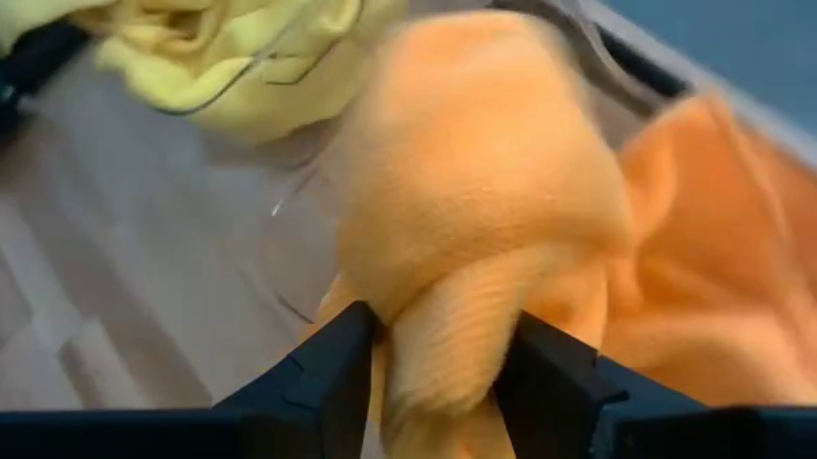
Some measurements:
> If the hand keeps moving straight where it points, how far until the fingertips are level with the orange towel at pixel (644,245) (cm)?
10.1 centimetres
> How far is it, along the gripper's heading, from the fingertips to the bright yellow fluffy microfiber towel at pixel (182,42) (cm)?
18.6 centimetres
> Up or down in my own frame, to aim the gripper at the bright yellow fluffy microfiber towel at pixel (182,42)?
up
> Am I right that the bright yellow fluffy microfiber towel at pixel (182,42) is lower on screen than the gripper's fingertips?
no
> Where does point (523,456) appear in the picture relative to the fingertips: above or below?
below
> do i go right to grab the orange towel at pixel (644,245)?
yes
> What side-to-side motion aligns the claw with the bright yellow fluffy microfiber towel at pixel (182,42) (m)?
0.135 metres left
